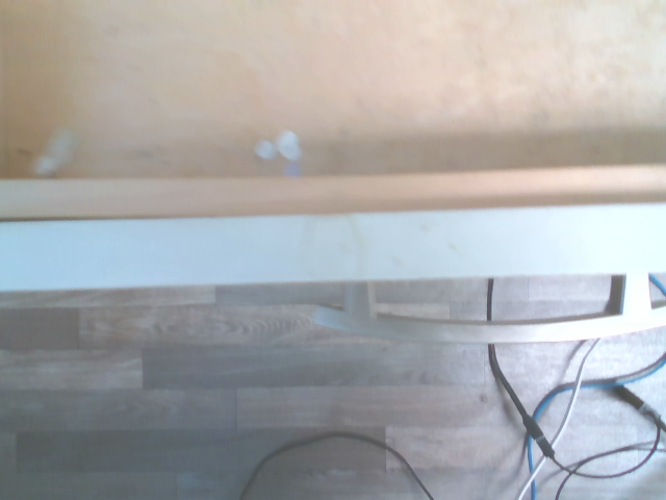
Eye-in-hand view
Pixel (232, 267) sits 7 inches from the camera.
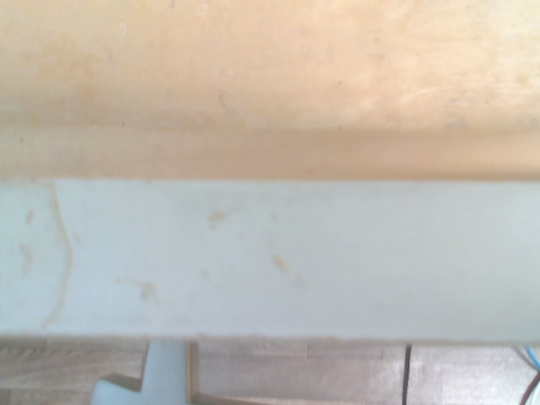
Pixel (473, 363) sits 34 inches from the camera.
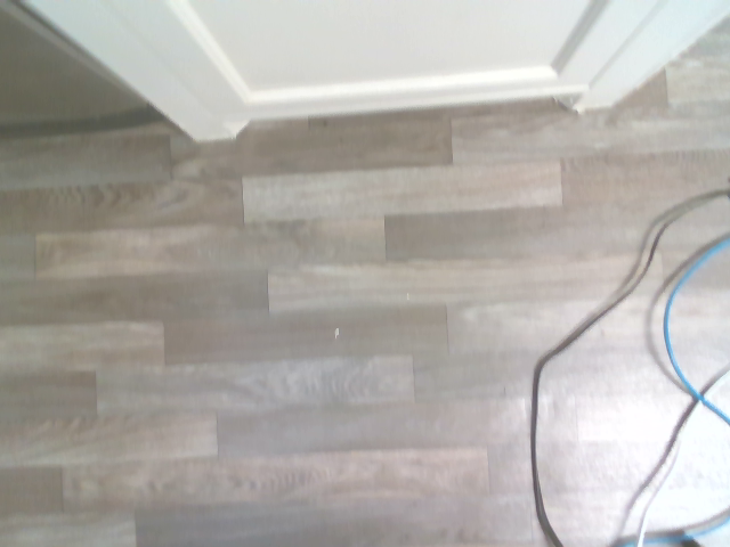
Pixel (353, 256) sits 38 inches from the camera.
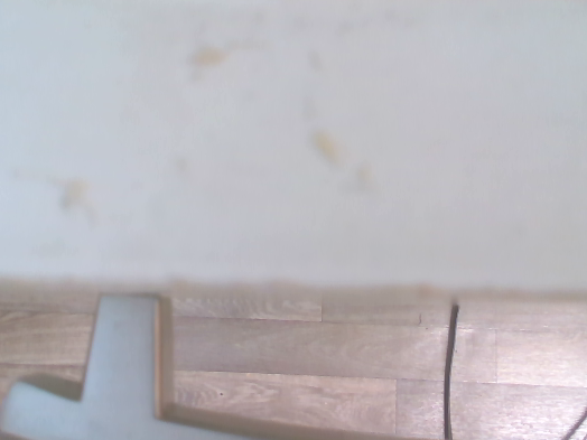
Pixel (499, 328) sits 34 inches from the camera.
